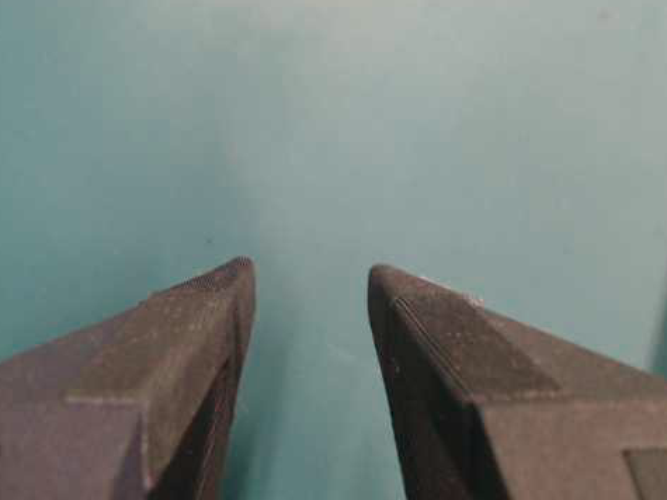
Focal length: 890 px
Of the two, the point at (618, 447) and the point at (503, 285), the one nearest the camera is the point at (618, 447).
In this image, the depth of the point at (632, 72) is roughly 20.7 cm.
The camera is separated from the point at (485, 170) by 19.6 cm.
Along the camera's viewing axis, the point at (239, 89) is 19.7 cm out.
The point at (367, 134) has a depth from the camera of 19.6 cm.
